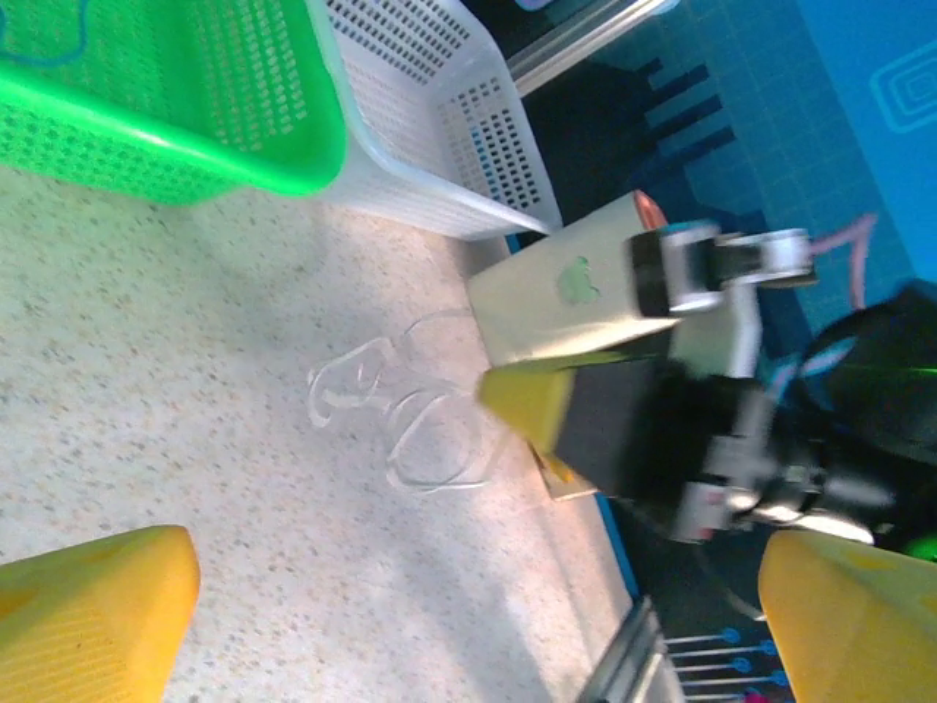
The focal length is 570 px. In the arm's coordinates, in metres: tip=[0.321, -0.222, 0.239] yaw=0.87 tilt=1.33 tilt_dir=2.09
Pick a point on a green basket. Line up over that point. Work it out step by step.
Green basket: pixel (191, 101)
Going straight down, the gripper lands: left of the image
Offset right in the image ≈ -0.036 m (measured parallel to the ground, though from here the point appears right of the landing spot)
Offset up in the image ≈ 0.323 m
Image right, in the arm's axes = (cos(yaw), sin(yaw)) = (cos(0.87), sin(0.87)) = (0.645, 0.764)
Image up, in the arm's axes = (-sin(yaw), cos(yaw)) = (-0.764, 0.645)
Move = offset right · image right + offset up · image up = -0.036 · (0.645, 0.764) + 0.323 · (-0.764, 0.645) = (-0.270, 0.181) m
Goal = tip + move = (0.321, -0.222) + (-0.270, 0.181) = (0.051, -0.041) m
Distance to move = √((-0.270)² + 0.181²) = 0.325 m
Lined up before the move (within 0.02 m)? 0.325 ≥ 0.02, so no
